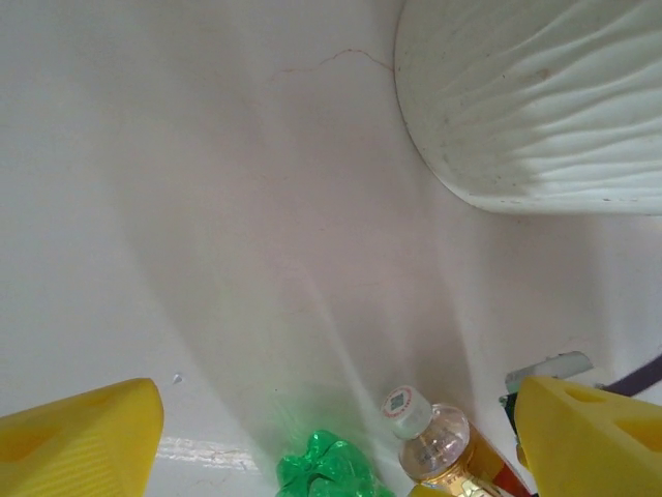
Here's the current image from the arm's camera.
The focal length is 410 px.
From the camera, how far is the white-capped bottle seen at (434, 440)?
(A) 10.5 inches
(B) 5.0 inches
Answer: (A) 10.5 inches
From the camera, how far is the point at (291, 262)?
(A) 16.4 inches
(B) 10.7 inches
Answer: (B) 10.7 inches
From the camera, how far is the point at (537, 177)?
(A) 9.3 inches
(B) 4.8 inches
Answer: (A) 9.3 inches
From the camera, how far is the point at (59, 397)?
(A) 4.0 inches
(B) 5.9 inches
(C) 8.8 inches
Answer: (C) 8.8 inches
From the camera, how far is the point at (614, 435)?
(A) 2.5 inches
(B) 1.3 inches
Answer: (A) 2.5 inches
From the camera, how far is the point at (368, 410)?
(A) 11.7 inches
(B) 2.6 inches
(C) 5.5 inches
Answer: (A) 11.7 inches
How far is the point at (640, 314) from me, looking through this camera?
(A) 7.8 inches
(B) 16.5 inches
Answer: (B) 16.5 inches
